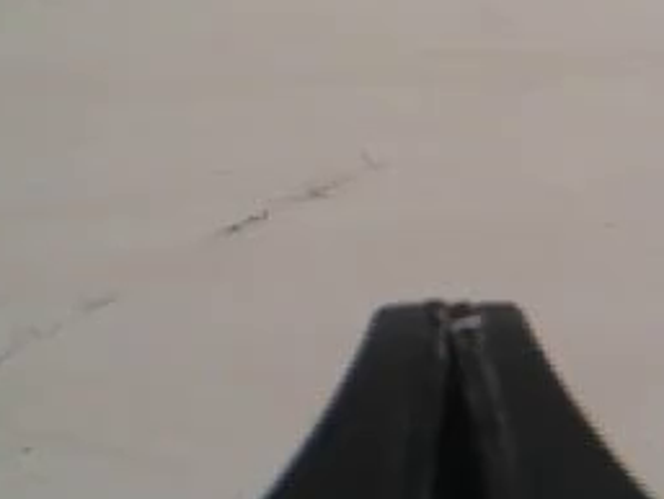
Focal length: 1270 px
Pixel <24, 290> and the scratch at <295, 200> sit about 8 cm from each other.
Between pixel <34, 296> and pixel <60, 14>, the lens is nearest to pixel <34, 296>.
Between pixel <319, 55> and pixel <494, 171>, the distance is 9 cm.
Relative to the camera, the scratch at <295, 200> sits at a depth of 39 cm.
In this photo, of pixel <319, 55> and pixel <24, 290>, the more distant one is pixel <319, 55>.
